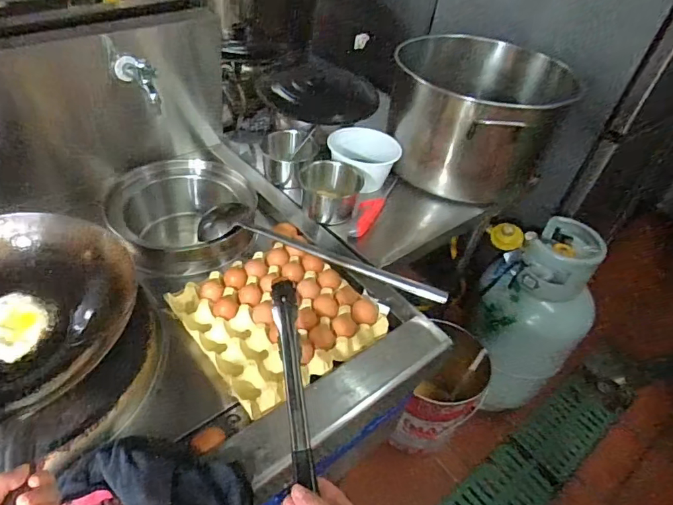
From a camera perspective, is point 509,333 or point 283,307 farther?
point 509,333

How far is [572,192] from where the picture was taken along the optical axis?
1.381 metres

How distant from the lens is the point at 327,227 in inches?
39.58

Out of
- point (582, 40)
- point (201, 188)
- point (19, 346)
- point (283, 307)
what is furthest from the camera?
point (582, 40)

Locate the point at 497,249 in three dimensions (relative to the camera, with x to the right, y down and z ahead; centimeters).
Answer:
(43.8, -0.7, 133.3)

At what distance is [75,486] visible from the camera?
1.908ft

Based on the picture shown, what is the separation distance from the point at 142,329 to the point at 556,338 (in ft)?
3.608

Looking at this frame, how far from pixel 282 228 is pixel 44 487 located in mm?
665

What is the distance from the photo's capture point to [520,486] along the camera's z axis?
1.395 meters

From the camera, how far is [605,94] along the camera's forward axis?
4.011 ft

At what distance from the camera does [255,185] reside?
1134 mm

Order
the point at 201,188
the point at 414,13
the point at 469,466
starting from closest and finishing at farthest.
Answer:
the point at 201,188
the point at 469,466
the point at 414,13

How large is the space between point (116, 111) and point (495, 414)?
1.354 metres

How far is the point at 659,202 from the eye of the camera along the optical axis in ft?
6.958

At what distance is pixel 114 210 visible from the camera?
907mm

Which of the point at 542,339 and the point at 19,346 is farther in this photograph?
the point at 542,339

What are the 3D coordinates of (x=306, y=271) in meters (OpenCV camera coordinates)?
(-0.060, 0.036, 0.900)

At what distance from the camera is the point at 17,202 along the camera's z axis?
1117 mm

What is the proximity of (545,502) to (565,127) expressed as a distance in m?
1.047

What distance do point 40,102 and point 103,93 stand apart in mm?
142

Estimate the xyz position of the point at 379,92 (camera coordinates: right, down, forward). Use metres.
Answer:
(0.100, -0.382, 1.156)

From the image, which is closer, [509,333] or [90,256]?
[90,256]

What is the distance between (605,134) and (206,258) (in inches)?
41.73
